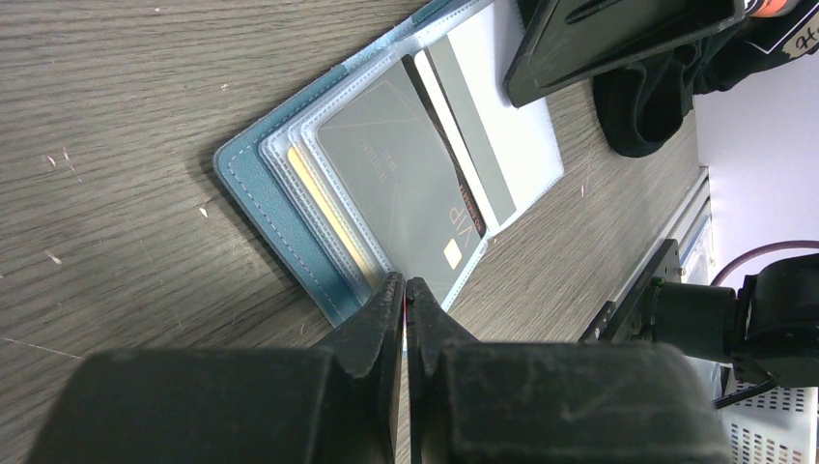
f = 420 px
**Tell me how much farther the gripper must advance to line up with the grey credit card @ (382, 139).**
Approx. 3.3 centimetres

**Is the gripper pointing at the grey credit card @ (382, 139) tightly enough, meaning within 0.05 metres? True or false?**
True

